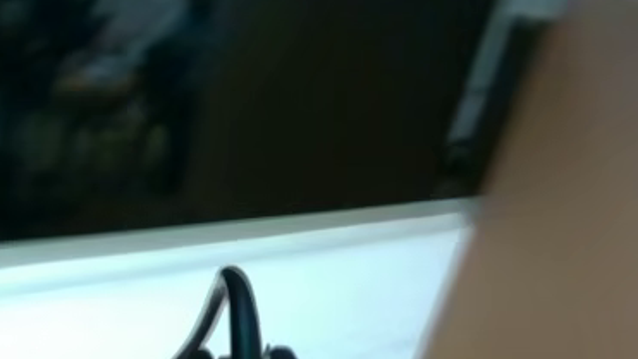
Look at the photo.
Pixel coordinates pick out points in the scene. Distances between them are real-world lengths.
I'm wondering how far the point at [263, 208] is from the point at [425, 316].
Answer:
46.1 centimetres
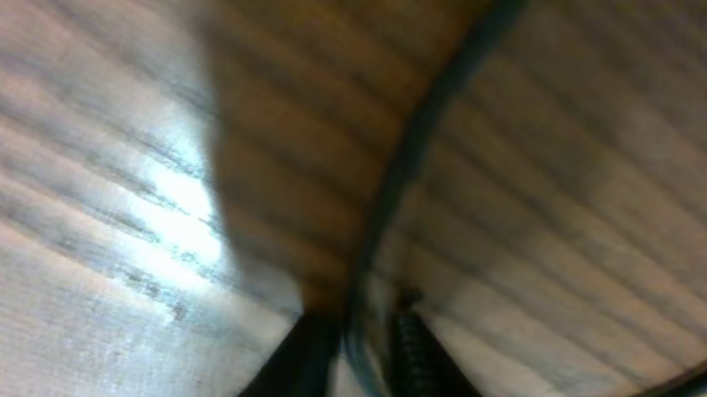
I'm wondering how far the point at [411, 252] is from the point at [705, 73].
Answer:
6.5 centimetres
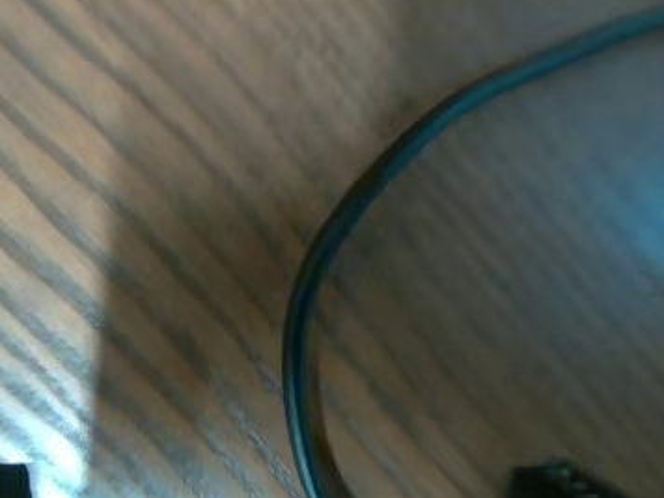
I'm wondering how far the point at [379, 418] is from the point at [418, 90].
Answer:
7.1 centimetres
